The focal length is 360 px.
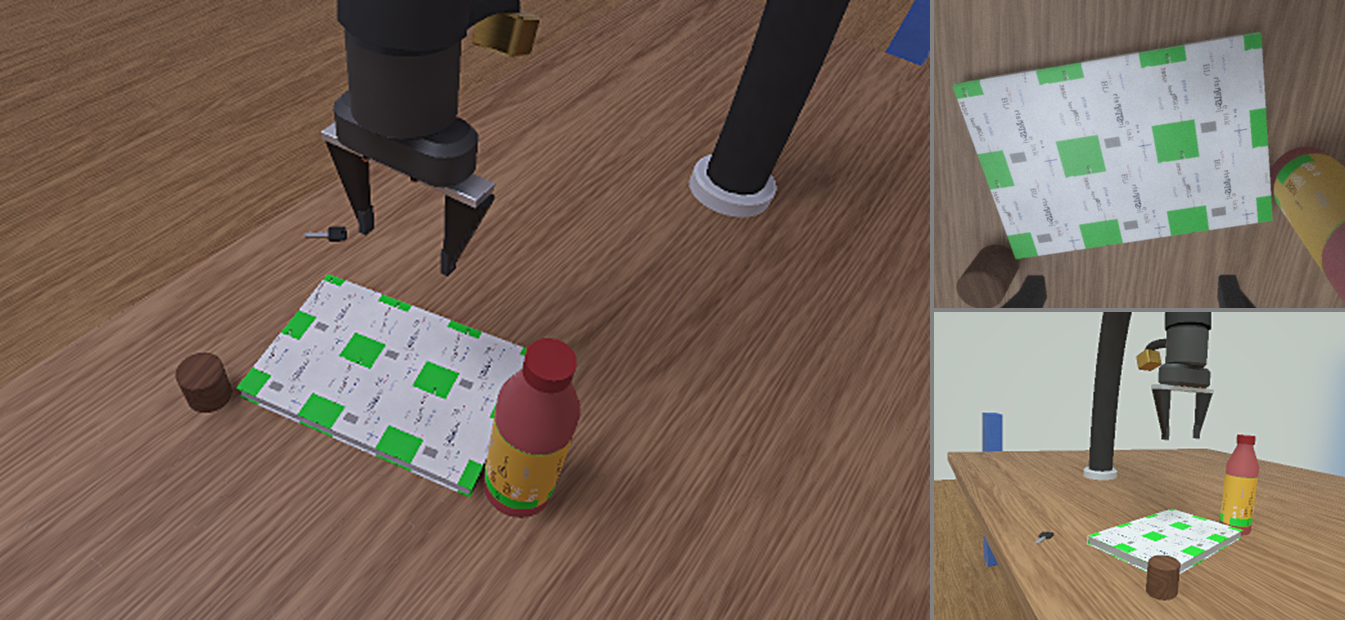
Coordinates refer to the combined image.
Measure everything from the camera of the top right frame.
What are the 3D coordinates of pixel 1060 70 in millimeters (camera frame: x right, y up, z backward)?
(-52, 55, -241)

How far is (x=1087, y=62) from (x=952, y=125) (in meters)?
0.113

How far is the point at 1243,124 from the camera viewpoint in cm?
25.0

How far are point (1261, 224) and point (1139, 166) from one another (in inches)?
4.54

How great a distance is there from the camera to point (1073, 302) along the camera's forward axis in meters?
0.326

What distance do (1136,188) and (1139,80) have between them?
0.261 feet

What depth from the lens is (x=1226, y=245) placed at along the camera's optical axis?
0.301 m

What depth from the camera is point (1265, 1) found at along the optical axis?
23.4 cm

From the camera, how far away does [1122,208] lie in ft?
0.906

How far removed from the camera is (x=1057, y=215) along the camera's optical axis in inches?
11.03

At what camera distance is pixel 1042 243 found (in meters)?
0.289

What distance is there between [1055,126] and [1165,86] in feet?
0.263

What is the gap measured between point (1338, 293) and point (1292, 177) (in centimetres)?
8.4

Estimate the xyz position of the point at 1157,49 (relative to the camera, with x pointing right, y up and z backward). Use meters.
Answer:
(0.012, 0.070, -0.243)

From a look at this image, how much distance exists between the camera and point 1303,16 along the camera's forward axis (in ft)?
0.774

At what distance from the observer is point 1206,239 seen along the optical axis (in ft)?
0.981

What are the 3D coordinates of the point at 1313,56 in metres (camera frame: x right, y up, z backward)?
(0.120, 0.068, -0.244)
